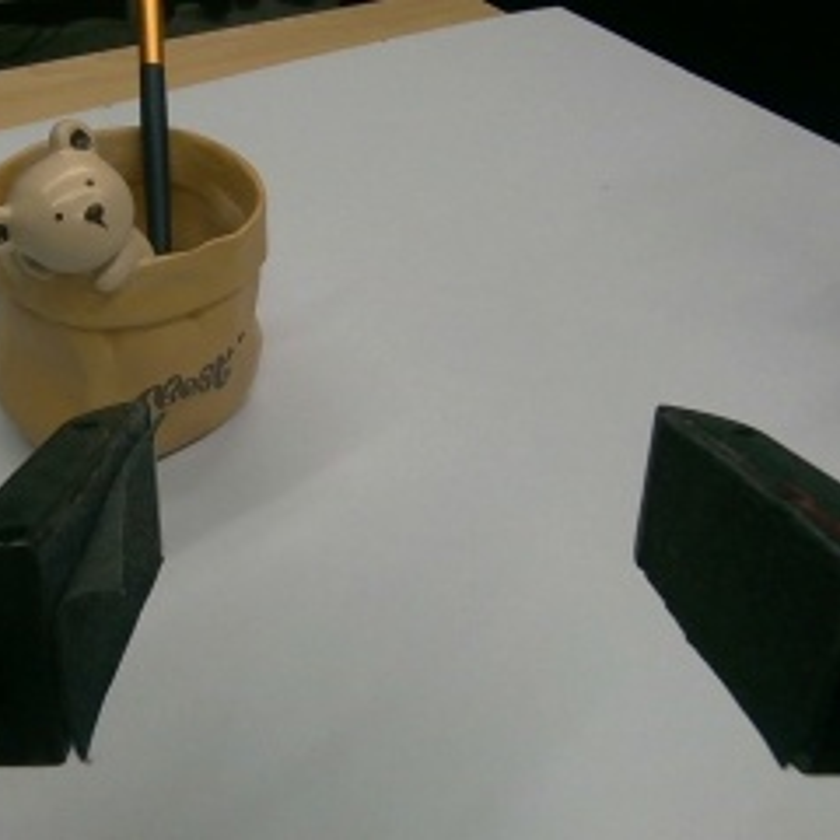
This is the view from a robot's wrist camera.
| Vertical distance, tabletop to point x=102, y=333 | 0.06 metres. |
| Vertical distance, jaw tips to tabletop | 0.11 metres. |
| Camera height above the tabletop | 0.20 metres. |
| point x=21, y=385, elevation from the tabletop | 0.03 metres. |
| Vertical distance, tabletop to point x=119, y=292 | 0.07 metres. |
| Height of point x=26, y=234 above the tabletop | 0.09 metres. |
